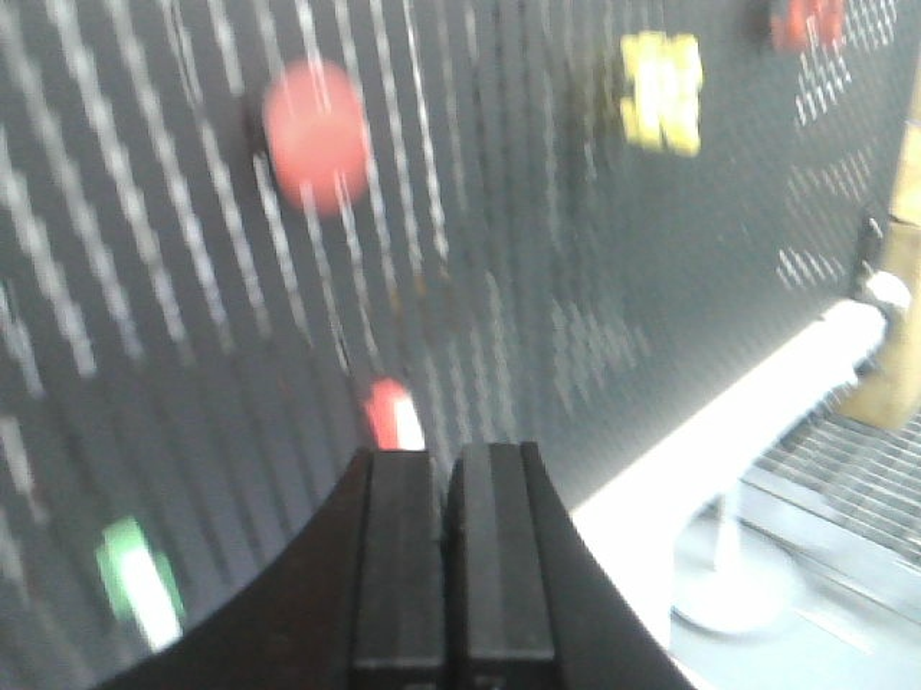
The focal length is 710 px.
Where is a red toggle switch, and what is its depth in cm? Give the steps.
Position in the image: (314, 122)
Edge pixels: (303, 60), (330, 212)
Size in pixels = sqrt((330 - 303)**2 + (212 - 60)**2) = 154 px
Real size ~ 6.0 cm
Depth = focal length * real size / size in pixels = 710 * 6.0 / 154 = 27.7 cm
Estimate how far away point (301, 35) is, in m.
0.270
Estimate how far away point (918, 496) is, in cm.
134.5
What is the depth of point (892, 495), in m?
1.353
